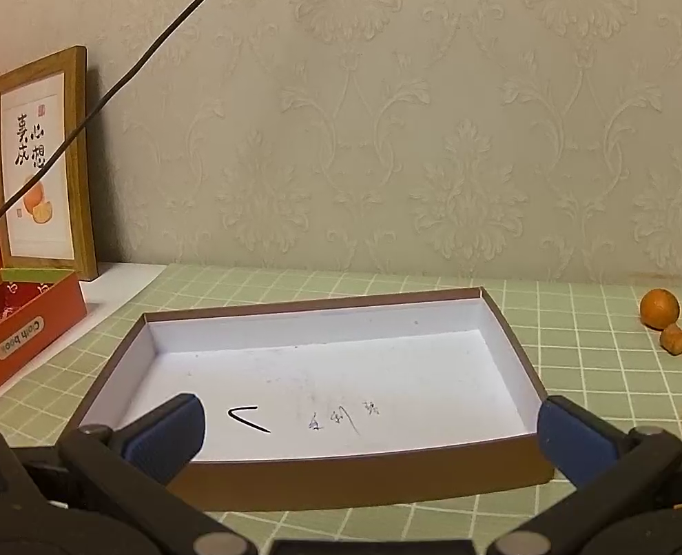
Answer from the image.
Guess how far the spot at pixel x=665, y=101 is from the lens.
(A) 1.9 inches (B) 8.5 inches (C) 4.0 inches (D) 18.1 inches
(D) 18.1 inches
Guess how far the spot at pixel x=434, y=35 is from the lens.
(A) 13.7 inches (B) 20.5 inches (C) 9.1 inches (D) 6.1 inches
(B) 20.5 inches
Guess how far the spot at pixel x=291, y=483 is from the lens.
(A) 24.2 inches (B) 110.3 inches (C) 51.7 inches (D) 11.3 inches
(D) 11.3 inches
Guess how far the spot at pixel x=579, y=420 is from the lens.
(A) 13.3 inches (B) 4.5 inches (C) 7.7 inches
(B) 4.5 inches
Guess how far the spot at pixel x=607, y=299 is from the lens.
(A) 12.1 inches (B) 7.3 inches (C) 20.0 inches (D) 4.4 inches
(C) 20.0 inches
